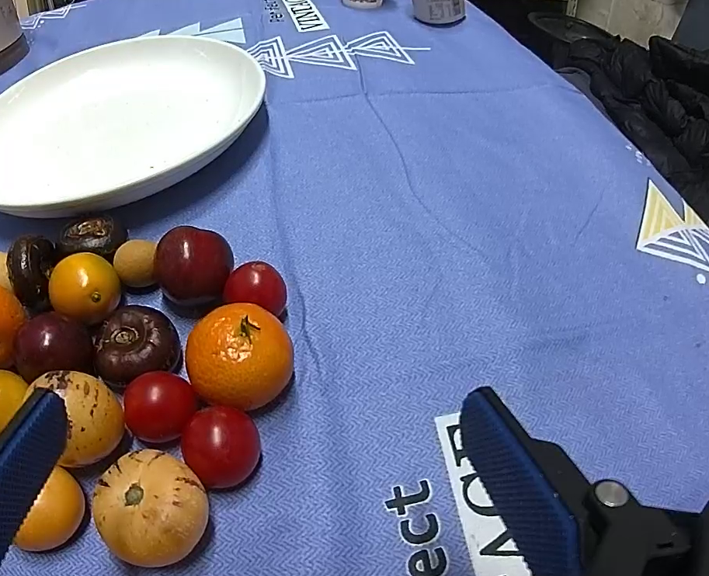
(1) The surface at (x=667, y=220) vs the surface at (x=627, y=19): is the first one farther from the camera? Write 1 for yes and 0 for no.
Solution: 0
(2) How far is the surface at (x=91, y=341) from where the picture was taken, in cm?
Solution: 19.8 centimetres
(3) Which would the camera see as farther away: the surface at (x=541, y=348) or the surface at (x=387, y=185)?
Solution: The surface at (x=387, y=185)
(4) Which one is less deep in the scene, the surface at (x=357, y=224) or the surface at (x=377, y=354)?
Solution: The surface at (x=377, y=354)
